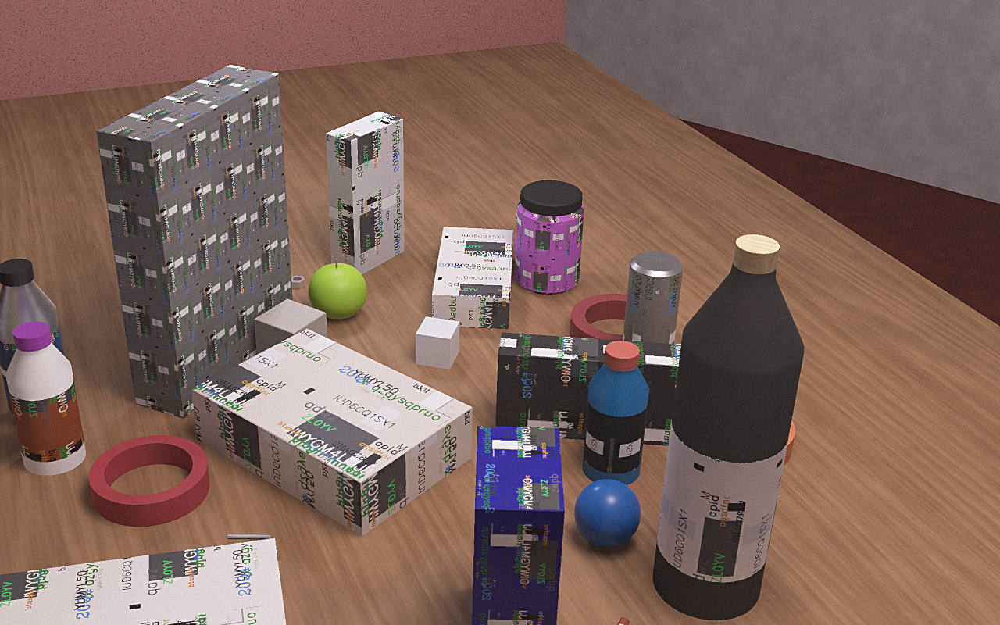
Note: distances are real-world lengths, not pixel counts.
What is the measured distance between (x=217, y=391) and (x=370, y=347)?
0.227 meters

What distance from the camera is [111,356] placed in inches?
49.82

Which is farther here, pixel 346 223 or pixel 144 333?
pixel 346 223

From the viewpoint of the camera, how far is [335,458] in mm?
1027

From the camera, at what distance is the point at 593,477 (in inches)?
43.42

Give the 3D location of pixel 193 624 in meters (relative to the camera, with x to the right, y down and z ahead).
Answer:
(-0.233, 0.237, 0.914)

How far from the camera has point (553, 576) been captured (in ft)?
2.773

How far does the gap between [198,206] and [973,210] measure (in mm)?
2613

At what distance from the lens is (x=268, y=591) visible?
94.8 cm

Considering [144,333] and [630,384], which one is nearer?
[630,384]

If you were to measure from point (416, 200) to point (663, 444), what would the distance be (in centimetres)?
61.4

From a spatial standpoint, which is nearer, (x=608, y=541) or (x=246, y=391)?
(x=608, y=541)

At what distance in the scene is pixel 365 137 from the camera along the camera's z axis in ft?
4.475

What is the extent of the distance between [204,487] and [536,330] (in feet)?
1.413

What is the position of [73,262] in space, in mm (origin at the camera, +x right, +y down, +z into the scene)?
(-512, -60, 1445)

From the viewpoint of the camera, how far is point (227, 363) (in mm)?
1224

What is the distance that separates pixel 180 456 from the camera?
1.097 metres

